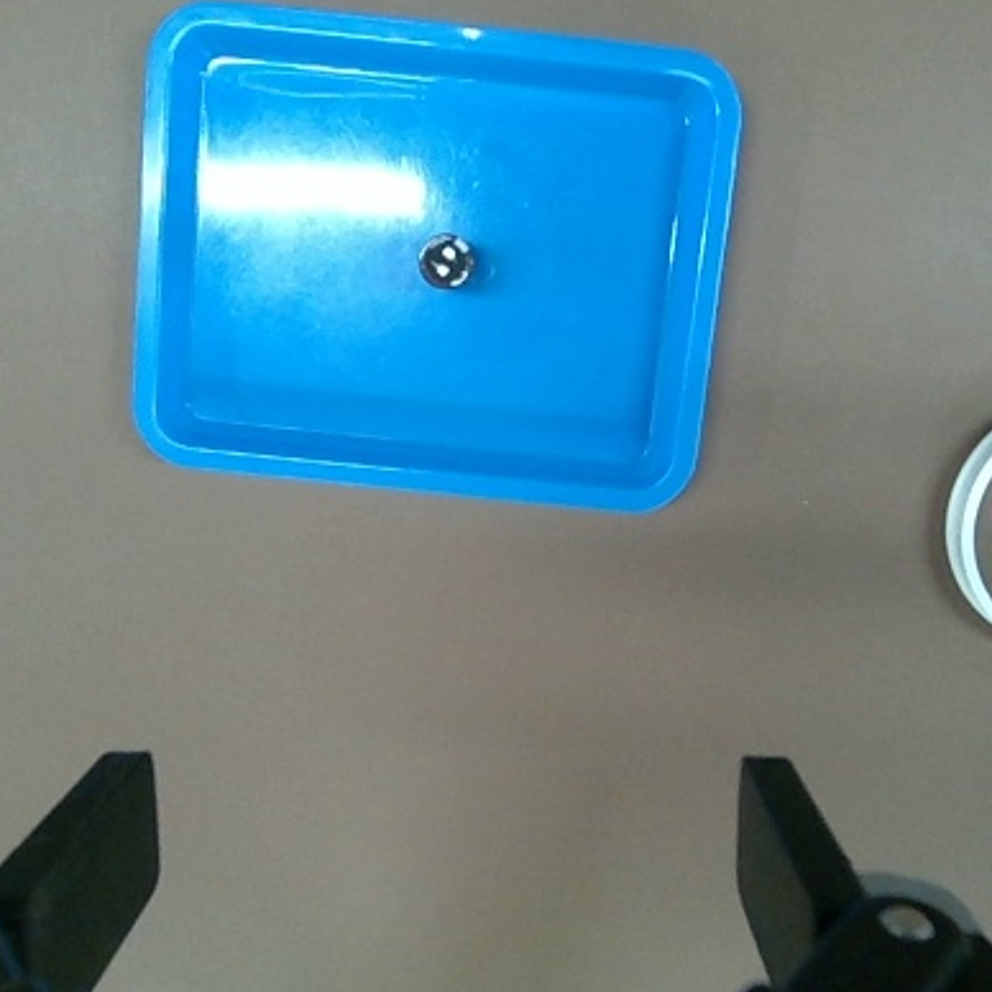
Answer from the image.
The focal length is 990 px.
how far do my fingers have to go to hit the blue tray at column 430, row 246, each way
I need it in cm.
=> 3.3 centimeters left; 13.3 centimeters up; 39.1 centimeters forward
